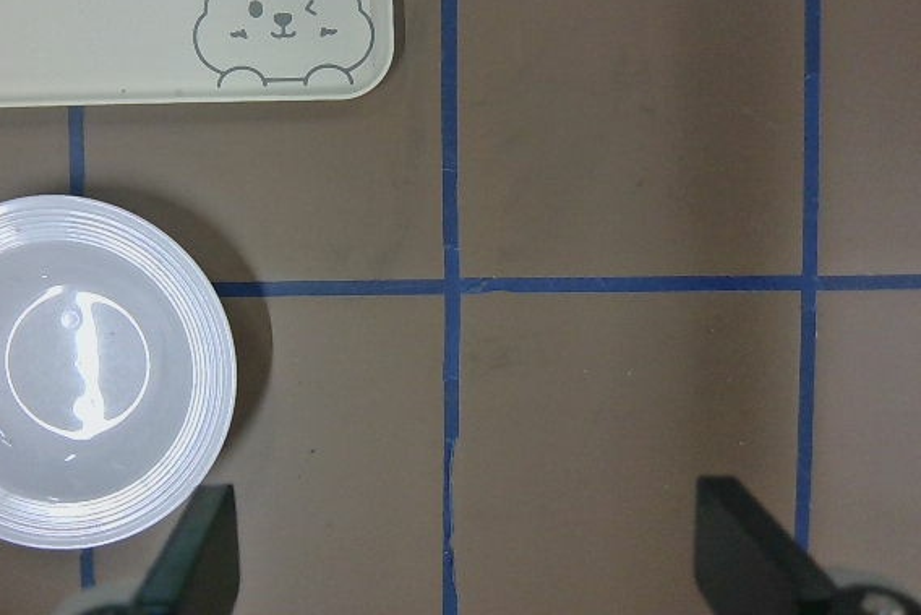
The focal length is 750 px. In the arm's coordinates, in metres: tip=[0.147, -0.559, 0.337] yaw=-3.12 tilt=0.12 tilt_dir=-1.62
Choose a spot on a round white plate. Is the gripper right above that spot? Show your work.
Round white plate: pixel (62, 356)
Spot straight below the gripper: (421, 319)
Offset right in the image ≈ -0.235 m
Offset up in the image ≈ -0.018 m
Image right, in the arm's axes = (cos(yaw), sin(yaw)) = (cos(-3.12), sin(-3.12)) = (-1.000, -0.022)
Image up, in the arm's axes = (-sin(yaw), cos(yaw)) = (0.022, -1.000)
Move = offset right * image right + offset up * image up = -0.235 * (-1.000, -0.022) + (-0.018) * (0.022, -1.000) = (0.235, 0.023) m
Goal = tip + move = (0.147, -0.559) + (0.235, 0.023) = (0.382, -0.536) m
Distance to move = sqrt(0.235^2 + 0.023^2) = 0.236 m
Lined up (within 0.02 m)? 0.236 >= 0.02, so no
